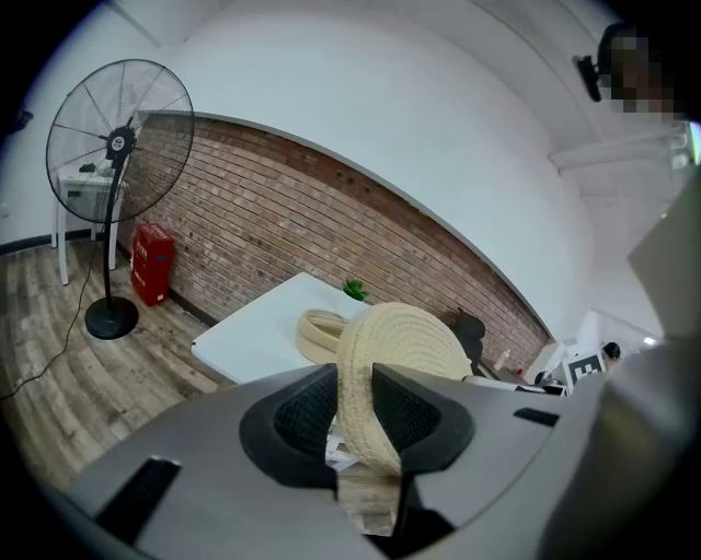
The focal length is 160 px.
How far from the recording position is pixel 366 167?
0.769m

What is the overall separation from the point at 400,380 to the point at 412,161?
1.043 meters

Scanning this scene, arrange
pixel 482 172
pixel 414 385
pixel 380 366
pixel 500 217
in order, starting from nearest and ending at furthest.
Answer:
pixel 414 385 < pixel 380 366 < pixel 482 172 < pixel 500 217

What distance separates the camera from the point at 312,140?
713 millimetres

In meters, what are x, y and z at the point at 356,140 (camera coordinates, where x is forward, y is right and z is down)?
(0.727, 0.019, -0.761)

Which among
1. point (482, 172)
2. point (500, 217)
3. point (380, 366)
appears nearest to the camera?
point (380, 366)

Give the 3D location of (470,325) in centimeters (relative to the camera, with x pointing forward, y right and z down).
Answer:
(99.0, 81.4, 30.1)

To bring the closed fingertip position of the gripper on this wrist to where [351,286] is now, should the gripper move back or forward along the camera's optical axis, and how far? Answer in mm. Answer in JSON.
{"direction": "forward", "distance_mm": 601}

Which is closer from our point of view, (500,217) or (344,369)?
(344,369)

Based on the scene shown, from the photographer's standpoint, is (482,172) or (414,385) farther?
(482,172)

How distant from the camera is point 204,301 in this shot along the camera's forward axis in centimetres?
101.3

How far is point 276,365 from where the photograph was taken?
1.030 ft

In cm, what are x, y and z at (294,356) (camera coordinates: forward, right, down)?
(36.8, -14.2, 17.9)

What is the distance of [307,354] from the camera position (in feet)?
1.224

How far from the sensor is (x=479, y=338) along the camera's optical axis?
3.375ft

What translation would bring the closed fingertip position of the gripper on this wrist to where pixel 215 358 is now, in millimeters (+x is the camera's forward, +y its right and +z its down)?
(132, -267, 90)

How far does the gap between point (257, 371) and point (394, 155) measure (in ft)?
3.520

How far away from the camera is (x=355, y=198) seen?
3.036ft

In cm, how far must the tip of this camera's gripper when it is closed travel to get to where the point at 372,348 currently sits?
1.1

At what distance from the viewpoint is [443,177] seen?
0.793m

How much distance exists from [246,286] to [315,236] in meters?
0.580

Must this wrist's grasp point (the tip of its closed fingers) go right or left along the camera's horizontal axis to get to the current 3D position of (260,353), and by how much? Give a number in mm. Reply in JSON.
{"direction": "left", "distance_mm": 211}

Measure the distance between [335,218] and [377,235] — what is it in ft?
0.897

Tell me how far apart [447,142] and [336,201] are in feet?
2.556

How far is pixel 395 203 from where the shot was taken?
0.946m

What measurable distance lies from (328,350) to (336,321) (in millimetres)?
130
